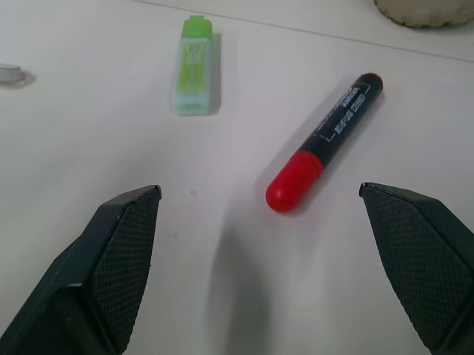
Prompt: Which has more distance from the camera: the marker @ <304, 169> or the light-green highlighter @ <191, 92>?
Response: light-green highlighter

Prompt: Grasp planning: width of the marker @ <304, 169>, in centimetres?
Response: 1.7

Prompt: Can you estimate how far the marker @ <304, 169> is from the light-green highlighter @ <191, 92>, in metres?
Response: 0.092

